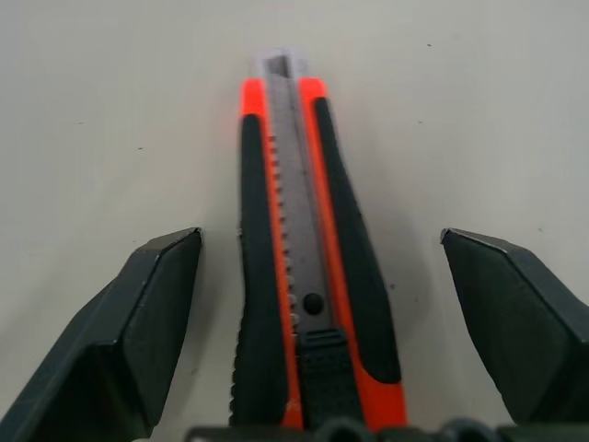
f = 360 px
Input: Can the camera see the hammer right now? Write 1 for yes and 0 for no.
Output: 0
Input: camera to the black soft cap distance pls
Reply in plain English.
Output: I don't see a black soft cap.
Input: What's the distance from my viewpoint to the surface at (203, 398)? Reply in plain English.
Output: About 8.6 cm.
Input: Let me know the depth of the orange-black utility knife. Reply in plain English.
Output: Somewhere near 8.7 cm.
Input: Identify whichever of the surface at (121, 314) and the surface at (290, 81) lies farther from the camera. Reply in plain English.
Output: The surface at (290, 81) lies farther out.
